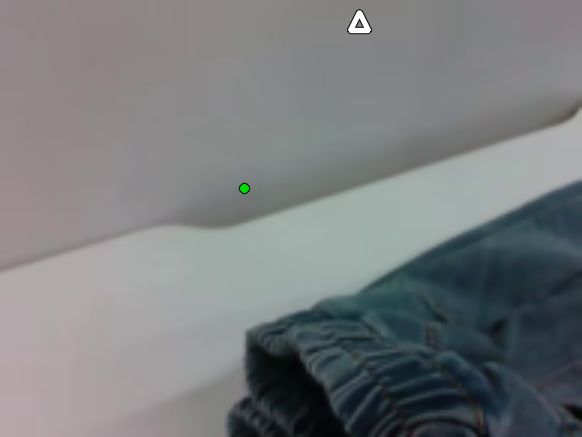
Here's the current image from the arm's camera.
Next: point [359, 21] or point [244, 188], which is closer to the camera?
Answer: Point [359, 21]
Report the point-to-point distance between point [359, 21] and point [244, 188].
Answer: 0.147 m
